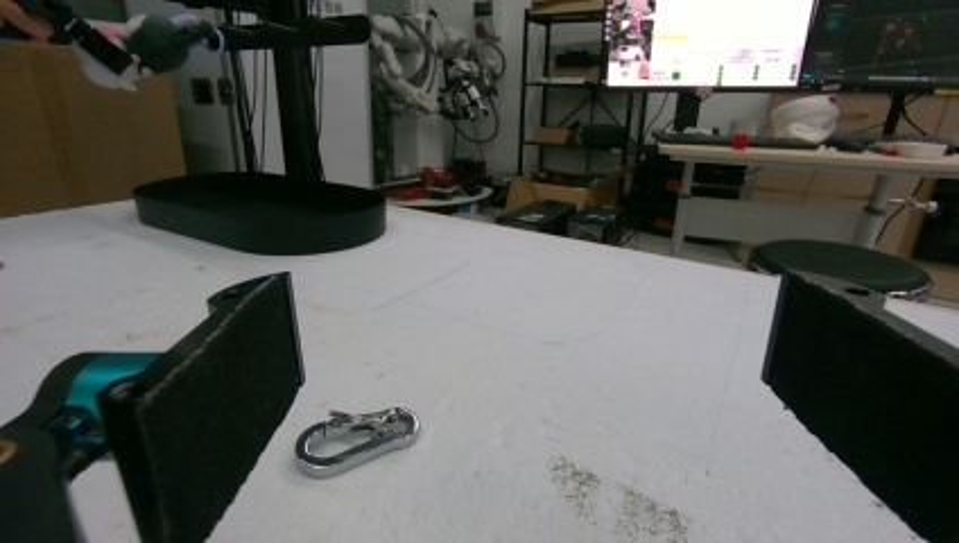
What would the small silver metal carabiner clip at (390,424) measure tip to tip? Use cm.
Best guess, 4.7 centimeters.

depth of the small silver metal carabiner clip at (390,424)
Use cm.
Looks like 20.1 centimeters.

